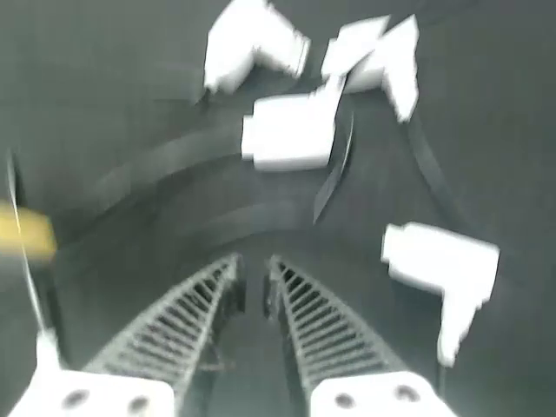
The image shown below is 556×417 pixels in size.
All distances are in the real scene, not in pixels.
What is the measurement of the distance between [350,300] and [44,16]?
11.59 inches

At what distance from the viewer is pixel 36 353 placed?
0.721 ft

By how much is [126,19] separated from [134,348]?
0.888 feet

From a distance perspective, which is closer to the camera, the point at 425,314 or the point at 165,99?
the point at 425,314

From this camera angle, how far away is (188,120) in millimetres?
261

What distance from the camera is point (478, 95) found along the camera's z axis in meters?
0.26

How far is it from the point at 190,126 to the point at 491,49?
0.21 meters

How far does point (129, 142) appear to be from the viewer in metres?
0.26

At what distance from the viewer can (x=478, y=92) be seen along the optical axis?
0.27m

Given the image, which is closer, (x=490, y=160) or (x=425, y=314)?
(x=425, y=314)

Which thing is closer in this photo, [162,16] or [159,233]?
[159,233]

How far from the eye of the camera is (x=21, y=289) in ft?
0.75

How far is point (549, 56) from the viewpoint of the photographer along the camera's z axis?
0.27 metres

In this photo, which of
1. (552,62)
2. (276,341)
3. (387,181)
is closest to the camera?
(276,341)

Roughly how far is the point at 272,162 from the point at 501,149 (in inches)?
5.75

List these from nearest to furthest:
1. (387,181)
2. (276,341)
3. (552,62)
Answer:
(276,341) → (387,181) → (552,62)

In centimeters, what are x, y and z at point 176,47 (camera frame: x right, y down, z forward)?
(-6.8, -10.9, 27.9)

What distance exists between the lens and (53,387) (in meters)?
0.07

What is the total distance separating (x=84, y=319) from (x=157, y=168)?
0.321ft

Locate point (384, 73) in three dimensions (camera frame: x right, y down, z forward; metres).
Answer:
(0.073, -0.085, 0.260)

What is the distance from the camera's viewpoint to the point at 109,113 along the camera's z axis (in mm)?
264

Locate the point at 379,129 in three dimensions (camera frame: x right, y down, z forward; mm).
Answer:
(69, -48, 258)

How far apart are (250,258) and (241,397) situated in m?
0.07
